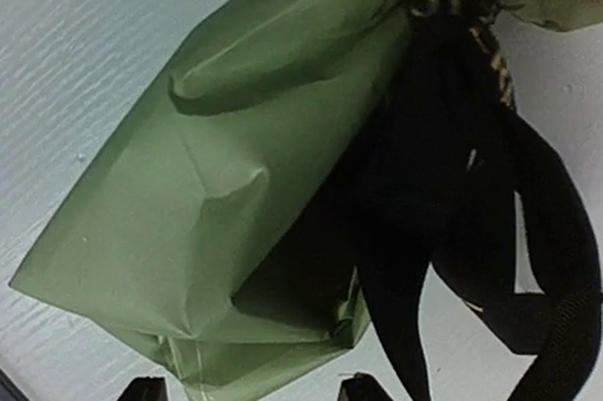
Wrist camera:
What sign is the black ribbon at 423,187's horizontal offset from centre if leftward counts as positive, positive or negative? negative
Should a person facing the camera turn left to look at the black ribbon at 423,187? yes
If this image were projected onto a see-through screen, is the green paper at 181,245 on the left or right for viewers on the projector's side? left
